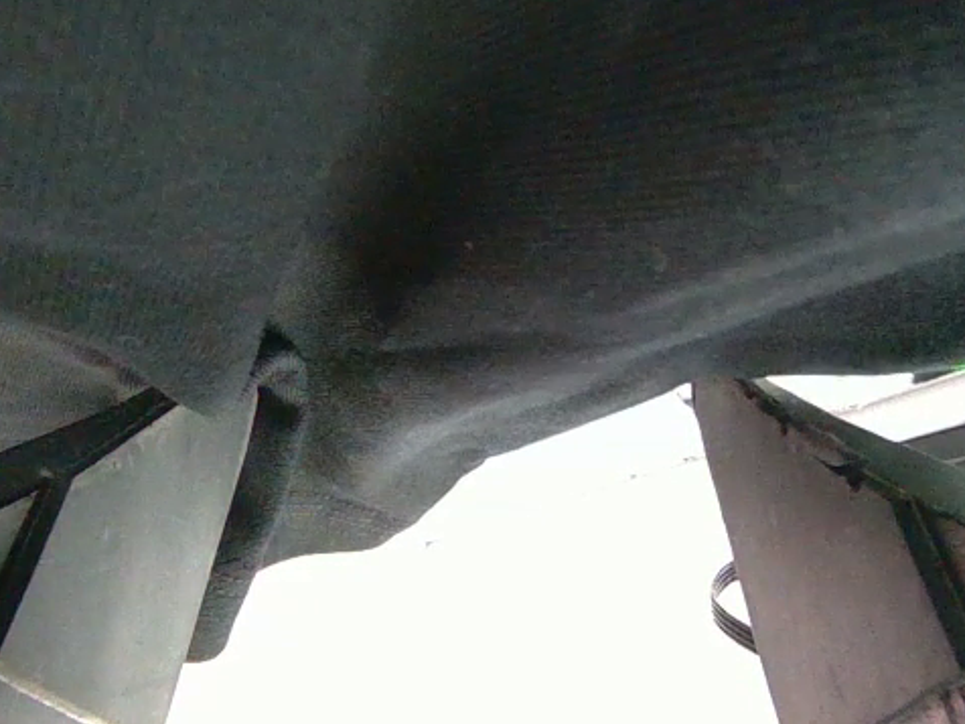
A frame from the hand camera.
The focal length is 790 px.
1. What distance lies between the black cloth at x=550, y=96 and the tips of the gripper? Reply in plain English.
The fingertips are 66 millimetres from the black cloth.
